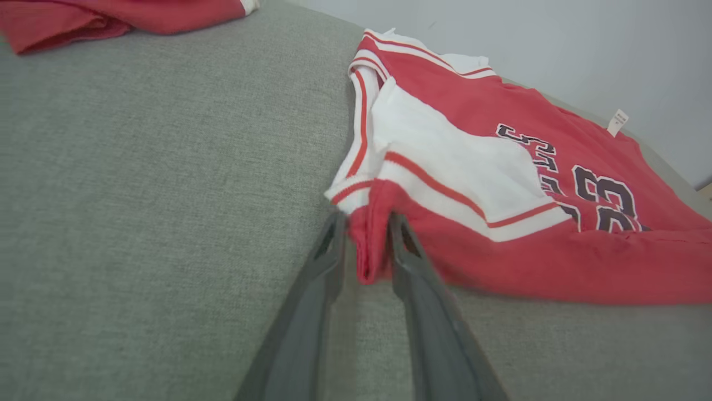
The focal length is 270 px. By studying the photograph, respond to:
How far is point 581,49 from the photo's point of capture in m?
0.567

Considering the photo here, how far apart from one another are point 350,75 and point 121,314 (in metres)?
0.199

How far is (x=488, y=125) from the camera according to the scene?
236 mm

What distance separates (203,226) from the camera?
0.119 meters

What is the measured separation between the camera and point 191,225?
0.386ft

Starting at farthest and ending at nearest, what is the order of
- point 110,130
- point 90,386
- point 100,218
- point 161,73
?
point 161,73 > point 110,130 > point 100,218 > point 90,386

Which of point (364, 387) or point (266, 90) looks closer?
point (364, 387)

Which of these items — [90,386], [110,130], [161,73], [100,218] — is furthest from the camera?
[161,73]

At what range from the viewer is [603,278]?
0.169 metres

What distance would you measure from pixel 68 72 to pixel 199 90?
7.0 centimetres

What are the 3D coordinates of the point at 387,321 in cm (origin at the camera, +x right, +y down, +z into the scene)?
(1.5, 5.0, 12.2)

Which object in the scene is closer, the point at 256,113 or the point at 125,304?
the point at 125,304

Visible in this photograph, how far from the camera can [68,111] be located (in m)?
0.128

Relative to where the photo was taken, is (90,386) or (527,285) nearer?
(90,386)

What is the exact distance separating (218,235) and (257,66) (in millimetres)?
136

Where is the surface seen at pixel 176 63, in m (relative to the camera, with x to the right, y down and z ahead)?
(-0.115, -0.096, 0.168)

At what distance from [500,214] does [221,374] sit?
0.163 m

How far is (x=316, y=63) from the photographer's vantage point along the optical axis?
0.217m

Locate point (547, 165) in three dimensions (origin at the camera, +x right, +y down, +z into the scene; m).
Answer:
(0.164, -0.040, 0.227)

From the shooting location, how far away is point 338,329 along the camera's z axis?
0.114 m

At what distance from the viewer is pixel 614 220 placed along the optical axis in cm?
20.4

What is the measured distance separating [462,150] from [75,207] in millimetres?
205

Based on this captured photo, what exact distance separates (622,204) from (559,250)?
13.2 centimetres
